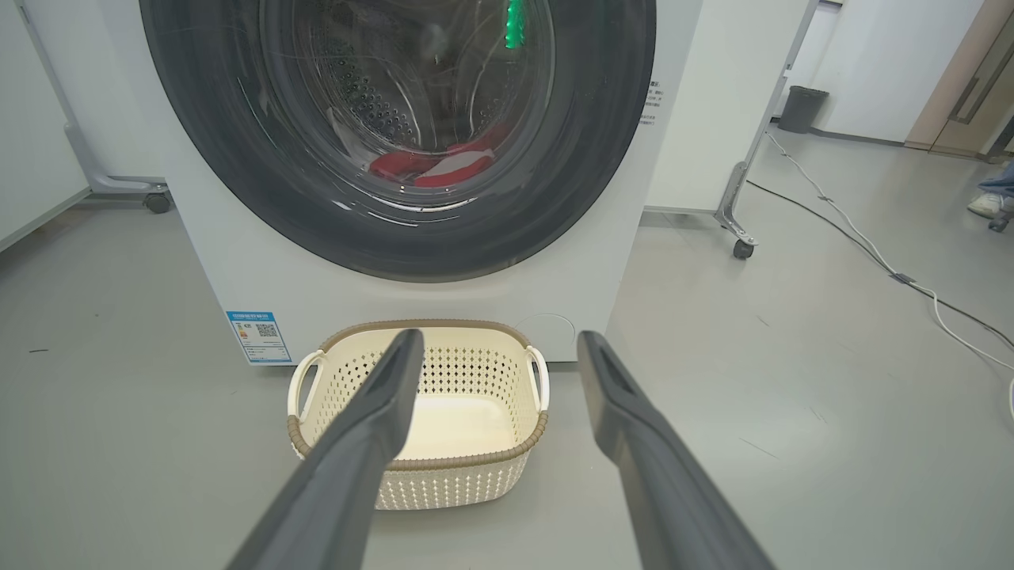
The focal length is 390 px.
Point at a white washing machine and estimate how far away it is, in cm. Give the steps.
Position in the image: (375, 204)
Endpoints: (168, 182), (649, 182)
Span in pixels = 649 − 168 = 481 px
Actual span ≈ 56.7 cm
Distance from the camera = focal length × actual span ÷ span in pixels = 390 × 56.7 ÷ 481 = 46.0 cm
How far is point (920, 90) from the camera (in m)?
2.644
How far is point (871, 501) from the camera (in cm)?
55.4
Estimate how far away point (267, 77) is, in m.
0.390
